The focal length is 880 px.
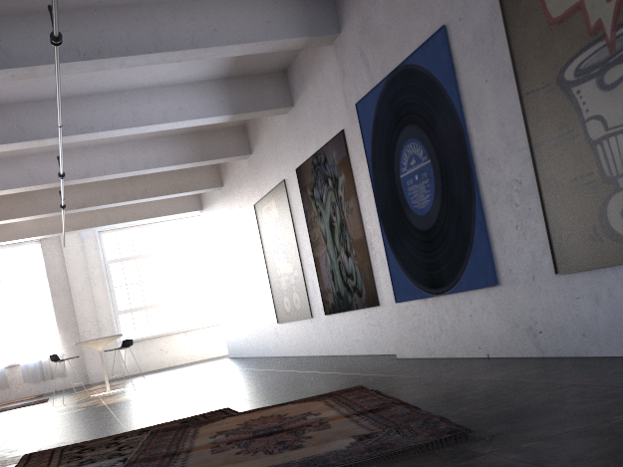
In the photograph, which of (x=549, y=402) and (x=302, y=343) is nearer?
(x=549, y=402)

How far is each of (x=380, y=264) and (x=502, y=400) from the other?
480 centimetres

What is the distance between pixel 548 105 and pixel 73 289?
17955mm

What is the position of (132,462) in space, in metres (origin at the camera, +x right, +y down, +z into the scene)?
(-1.01, 1.30, 4.94)

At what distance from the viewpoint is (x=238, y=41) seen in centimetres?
910

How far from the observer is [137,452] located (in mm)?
5454

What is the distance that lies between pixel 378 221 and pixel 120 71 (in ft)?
12.7

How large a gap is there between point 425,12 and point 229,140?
787 centimetres

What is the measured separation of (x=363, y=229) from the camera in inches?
407

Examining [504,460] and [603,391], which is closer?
[504,460]

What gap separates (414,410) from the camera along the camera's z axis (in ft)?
15.5

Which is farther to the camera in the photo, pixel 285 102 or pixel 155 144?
pixel 155 144

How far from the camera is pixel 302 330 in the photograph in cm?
1380

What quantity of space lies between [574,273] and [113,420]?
4.96 metres

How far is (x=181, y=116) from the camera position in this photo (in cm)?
1180

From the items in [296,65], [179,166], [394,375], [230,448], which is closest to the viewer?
[230,448]

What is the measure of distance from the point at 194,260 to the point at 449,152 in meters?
16.6

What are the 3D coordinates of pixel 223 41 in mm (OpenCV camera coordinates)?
(-881, -1924, 9061)

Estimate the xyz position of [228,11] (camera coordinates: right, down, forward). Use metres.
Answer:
(-0.83, -2.23, 9.12)

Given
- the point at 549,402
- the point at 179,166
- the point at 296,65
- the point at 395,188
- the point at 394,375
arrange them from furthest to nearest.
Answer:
the point at 179,166 → the point at 296,65 → the point at 395,188 → the point at 394,375 → the point at 549,402

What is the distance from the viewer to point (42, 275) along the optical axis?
72.2 feet

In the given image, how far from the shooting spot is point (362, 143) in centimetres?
932

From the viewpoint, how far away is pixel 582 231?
18.7ft
